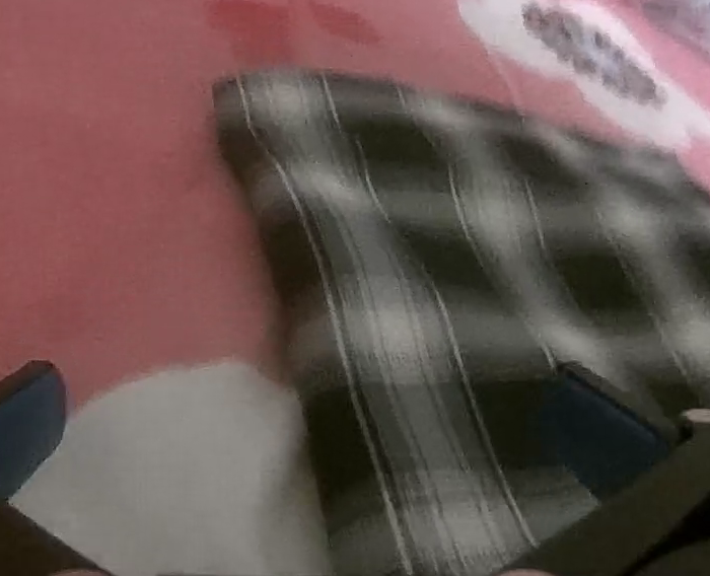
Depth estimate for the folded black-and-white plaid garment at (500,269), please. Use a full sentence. The distance from the camera to the folded black-and-white plaid garment at (500,269) is 9.3 in.
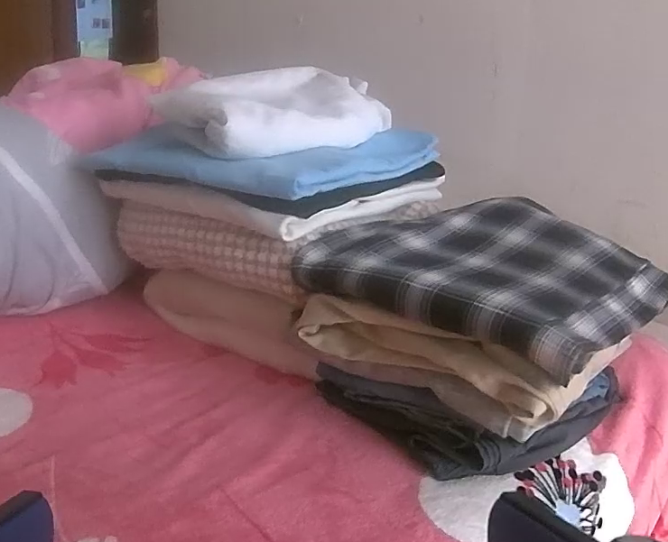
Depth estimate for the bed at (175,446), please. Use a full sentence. The distance from the camera to the bed at (175,446) is 21.1 in.
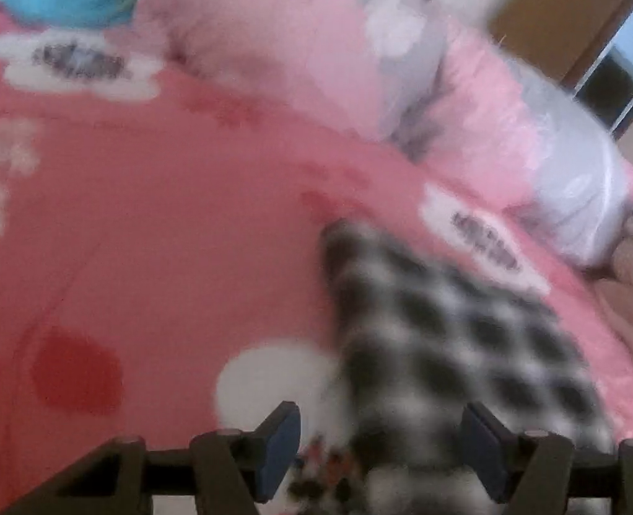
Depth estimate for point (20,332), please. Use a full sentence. The distance from the camera to point (20,332) is 7.5 in.
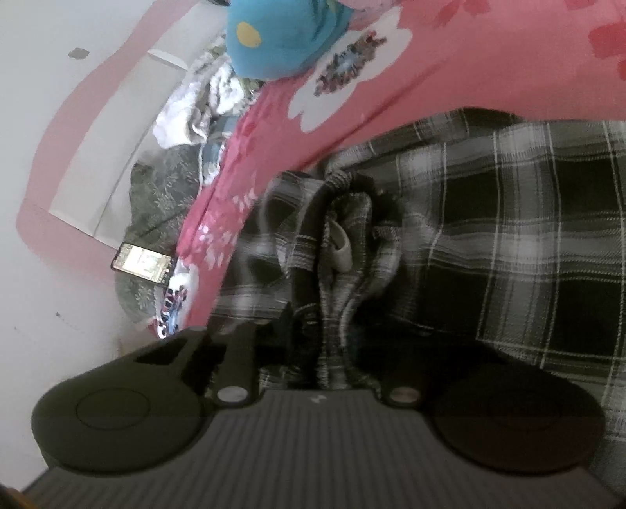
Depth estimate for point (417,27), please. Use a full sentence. The distance from the camera to point (417,27) is 10.8 in.
